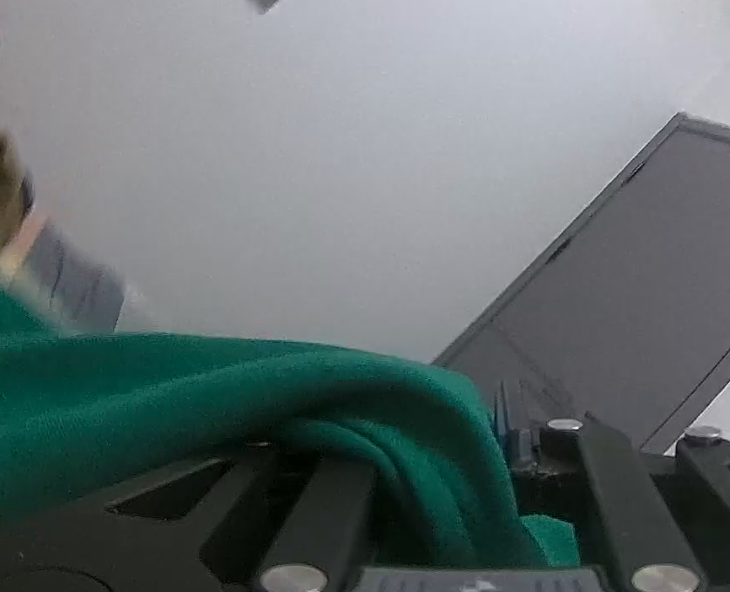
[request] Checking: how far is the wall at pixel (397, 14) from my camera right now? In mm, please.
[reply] 1748 mm
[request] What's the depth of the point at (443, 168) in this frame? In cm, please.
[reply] 199.8 cm
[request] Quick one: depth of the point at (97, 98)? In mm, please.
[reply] 1585 mm
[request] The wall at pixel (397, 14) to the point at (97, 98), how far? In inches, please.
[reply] 35.5 in
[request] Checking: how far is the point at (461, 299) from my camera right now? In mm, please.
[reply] 2216 mm
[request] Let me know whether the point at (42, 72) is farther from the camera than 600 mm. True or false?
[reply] True
